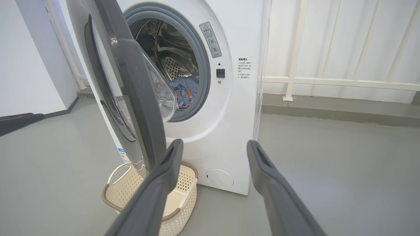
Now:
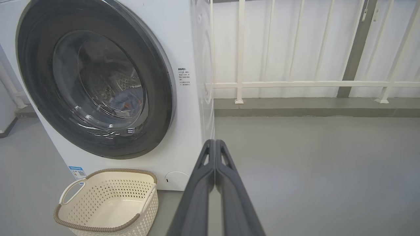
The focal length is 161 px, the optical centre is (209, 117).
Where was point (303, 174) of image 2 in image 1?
[364, 193]
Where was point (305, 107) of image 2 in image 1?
[370, 112]
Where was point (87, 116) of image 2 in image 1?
hidden
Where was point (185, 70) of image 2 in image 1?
[246, 60]
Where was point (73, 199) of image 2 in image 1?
[119, 180]
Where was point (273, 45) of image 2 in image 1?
[338, 35]
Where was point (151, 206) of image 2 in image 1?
[190, 200]
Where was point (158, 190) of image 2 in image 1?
[197, 184]
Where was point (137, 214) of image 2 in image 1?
[178, 208]
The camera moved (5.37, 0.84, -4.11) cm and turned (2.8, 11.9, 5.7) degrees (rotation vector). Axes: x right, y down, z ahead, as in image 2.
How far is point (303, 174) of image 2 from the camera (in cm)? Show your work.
Same point in image 1: (364, 193)
Lens distortion: too large to triangulate
Estimated depth: about 66.0 cm
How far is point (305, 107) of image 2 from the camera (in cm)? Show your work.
Same point in image 1: (370, 112)
Lens distortion: too large to triangulate
Estimated depth: about 107.6 cm
